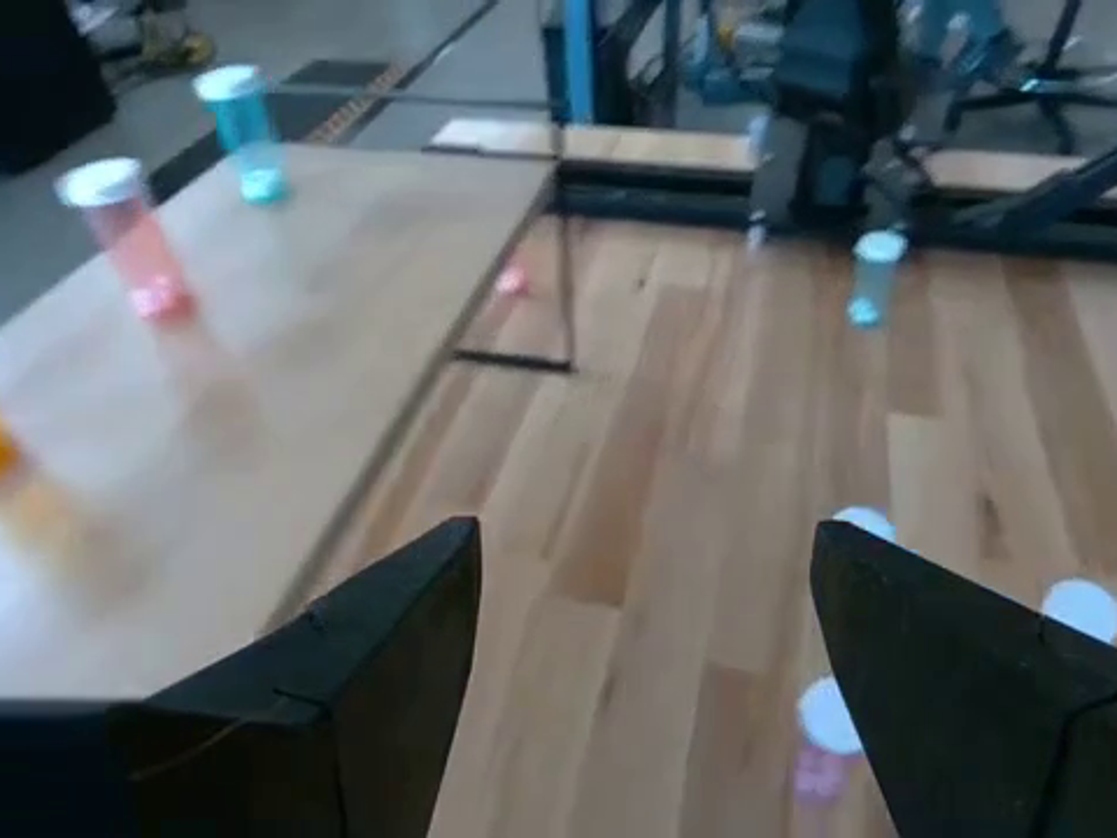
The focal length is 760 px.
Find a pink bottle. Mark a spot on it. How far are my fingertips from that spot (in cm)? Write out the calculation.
Where the fingertips would meet: at (663, 557), depth ≈ 11.0 cm
Pink bottle: at (101, 187), depth ≈ 28.2 cm
Ahead = object depth − fingertip depth = 28.2 − 11.0 = 17.2 cm
Right of the fingertips ≈ -19.6 cm
Down from the fingertips ≈ -10.9 cm
Distance = √(ahead² + right² + down²) = √(17.2² + (-19.6)² + (-10.9)²) = 28.3 cm
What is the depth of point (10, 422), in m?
0.28
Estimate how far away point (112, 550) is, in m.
0.23
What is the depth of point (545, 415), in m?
0.48
